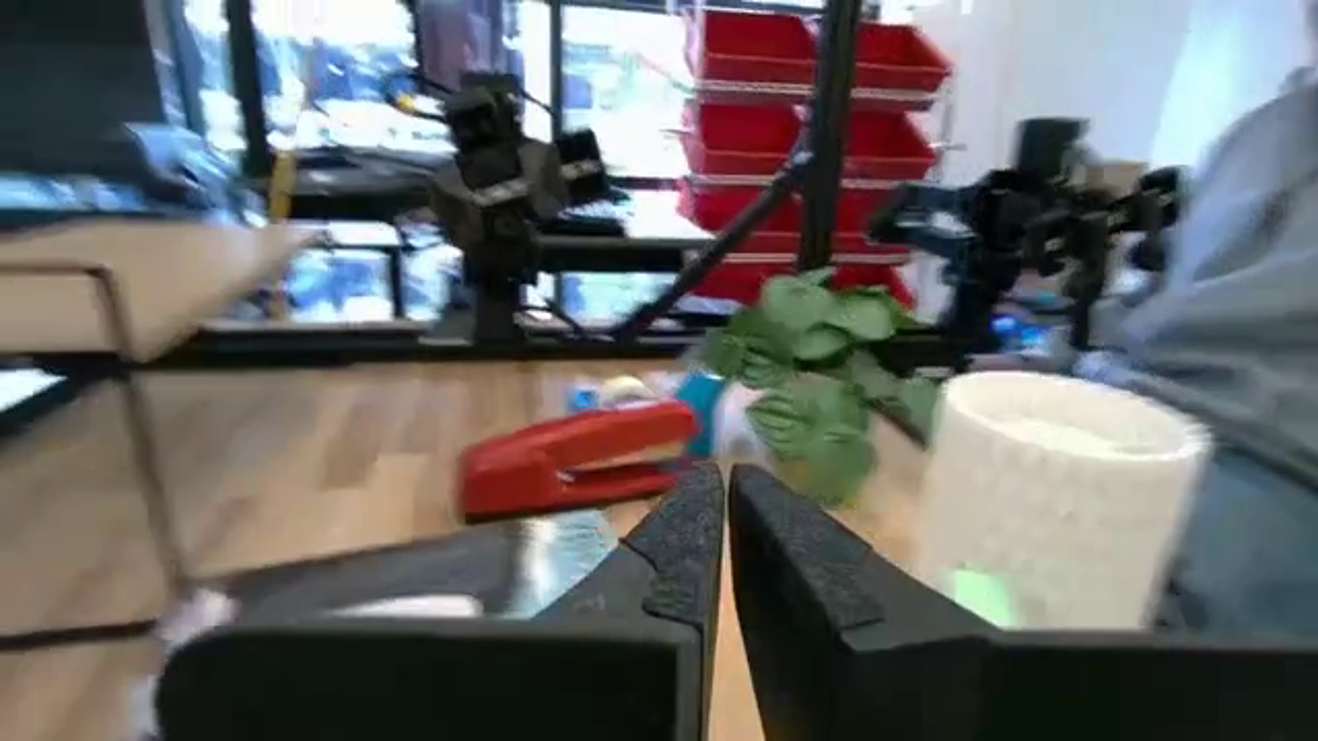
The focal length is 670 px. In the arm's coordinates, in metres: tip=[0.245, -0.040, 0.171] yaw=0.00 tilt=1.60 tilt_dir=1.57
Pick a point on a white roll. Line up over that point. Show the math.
White roll: pixel (1067, 460)
Going straight down, the gripper lands: below the picture
Gap right in the picture ≈ 0.171 m
Gap up in the picture ≈ 0.170 m
Picture right, in the arm's axes = (cos(yaw), sin(yaw)) = (cos(0.00), sin(0.00)) = (1.000, 0.000)
Picture up, in the arm's axes = (-sin(yaw), cos(yaw)) = (0.000, 1.000)
Move = gap right · picture right + gap up · picture up = 0.171 · (1.000, 0.000) + 0.170 · (0.000, 1.000) = (0.171, 0.170) m
Target = tip + move = (0.245, -0.040) + (0.171, 0.170) = (0.416, 0.130) m
Distance to move = √(0.171² + 0.170²) = 0.241 m
Already lined up (within 0.02 m)? 0.241 ≥ 0.02, so no
